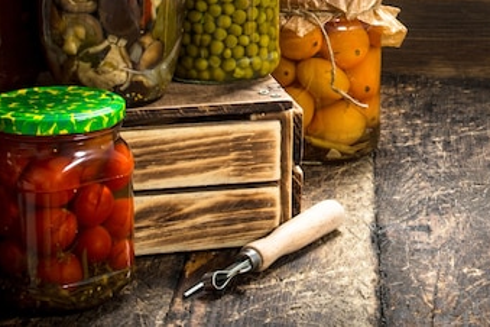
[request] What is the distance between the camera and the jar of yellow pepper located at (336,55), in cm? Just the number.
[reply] 156.0
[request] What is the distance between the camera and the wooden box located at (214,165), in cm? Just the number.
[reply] 136.9
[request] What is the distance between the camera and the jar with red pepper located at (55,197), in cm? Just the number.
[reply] 124.2
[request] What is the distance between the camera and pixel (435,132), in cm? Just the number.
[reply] 167.2
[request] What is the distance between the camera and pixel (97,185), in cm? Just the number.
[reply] 125.9
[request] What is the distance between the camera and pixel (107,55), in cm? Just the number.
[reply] 132.6
